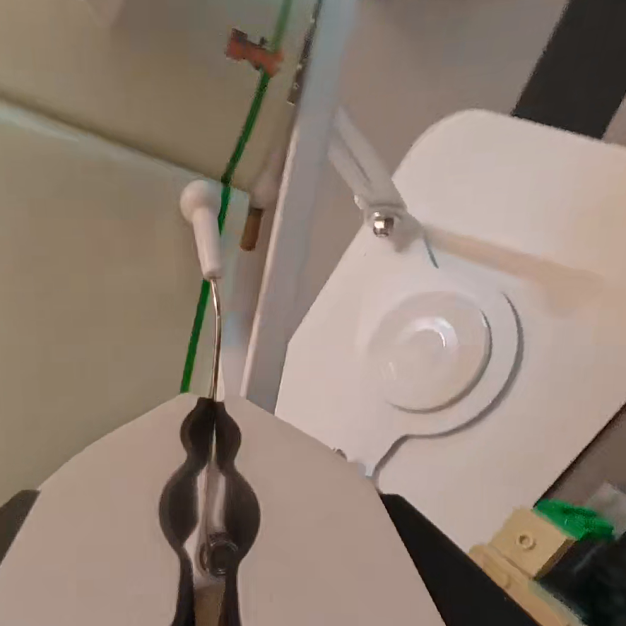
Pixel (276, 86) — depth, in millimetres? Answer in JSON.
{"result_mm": 159}
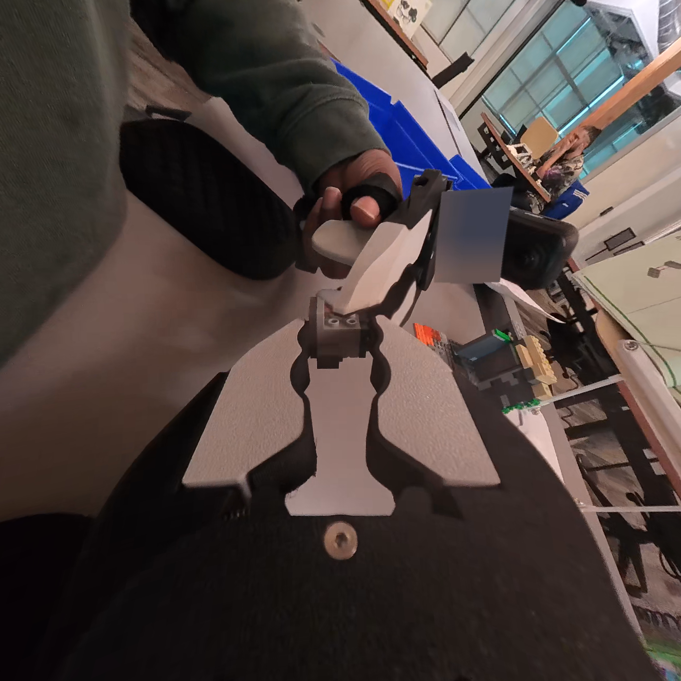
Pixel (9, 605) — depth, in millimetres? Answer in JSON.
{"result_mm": 107}
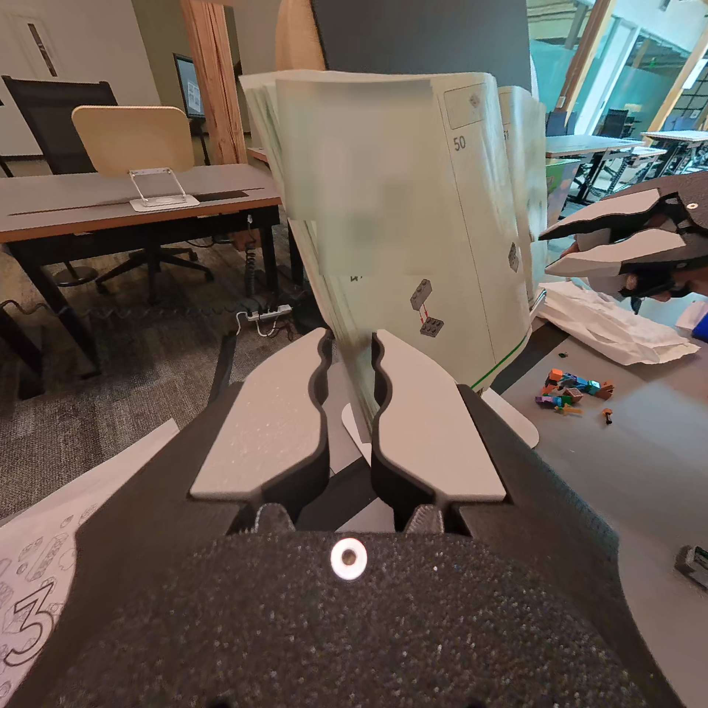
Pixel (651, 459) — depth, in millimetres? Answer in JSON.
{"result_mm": 373}
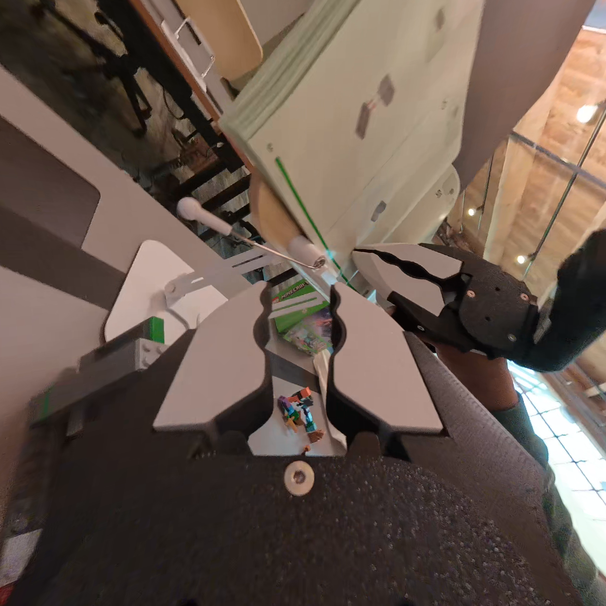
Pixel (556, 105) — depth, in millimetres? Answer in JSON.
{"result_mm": 2627}
